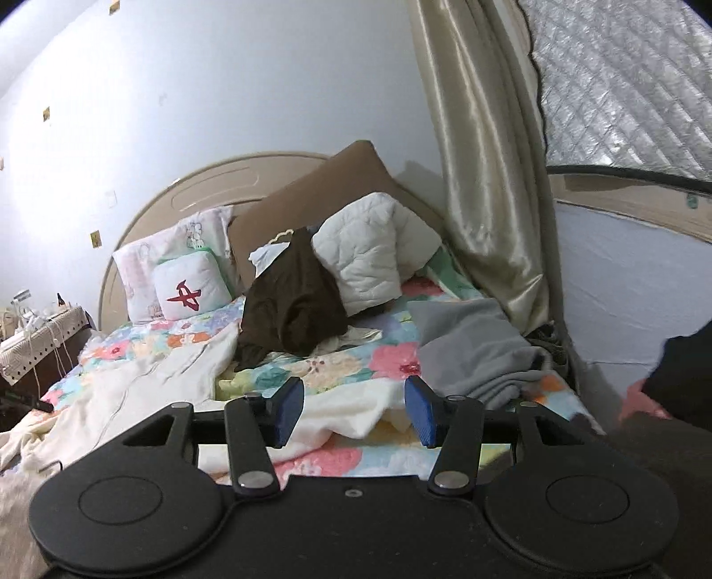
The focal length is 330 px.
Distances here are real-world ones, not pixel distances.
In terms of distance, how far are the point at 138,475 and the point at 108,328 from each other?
73.81 inches

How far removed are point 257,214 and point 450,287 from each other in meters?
0.737

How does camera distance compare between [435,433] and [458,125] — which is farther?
[458,125]

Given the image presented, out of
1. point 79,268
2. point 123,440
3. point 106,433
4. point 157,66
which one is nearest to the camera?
point 123,440

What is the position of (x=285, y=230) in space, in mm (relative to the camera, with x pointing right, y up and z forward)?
(-217, 272, 1097)

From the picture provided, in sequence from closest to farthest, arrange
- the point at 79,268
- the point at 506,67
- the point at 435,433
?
1. the point at 435,433
2. the point at 506,67
3. the point at 79,268

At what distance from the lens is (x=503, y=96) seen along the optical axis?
78.5 centimetres

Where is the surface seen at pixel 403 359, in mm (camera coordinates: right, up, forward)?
(96, -88, 583)

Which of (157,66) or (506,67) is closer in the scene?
(506,67)

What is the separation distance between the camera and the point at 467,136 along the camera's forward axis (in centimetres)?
92.7

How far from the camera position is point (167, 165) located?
1206 mm

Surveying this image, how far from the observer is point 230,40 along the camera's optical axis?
3.323ft

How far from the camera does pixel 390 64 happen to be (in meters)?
1.027

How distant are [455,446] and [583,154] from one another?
2.675ft

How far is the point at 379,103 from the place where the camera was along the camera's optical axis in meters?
1.084

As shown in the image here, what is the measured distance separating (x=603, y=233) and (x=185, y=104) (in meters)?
1.594

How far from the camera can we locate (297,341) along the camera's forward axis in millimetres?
676

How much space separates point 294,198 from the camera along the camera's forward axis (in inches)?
43.02

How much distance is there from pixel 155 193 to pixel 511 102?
1.454 metres

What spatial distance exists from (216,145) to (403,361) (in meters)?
1.166

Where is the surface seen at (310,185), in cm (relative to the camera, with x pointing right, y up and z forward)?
(-13.5, 43.0, 108.3)

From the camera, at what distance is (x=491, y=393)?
39.5cm
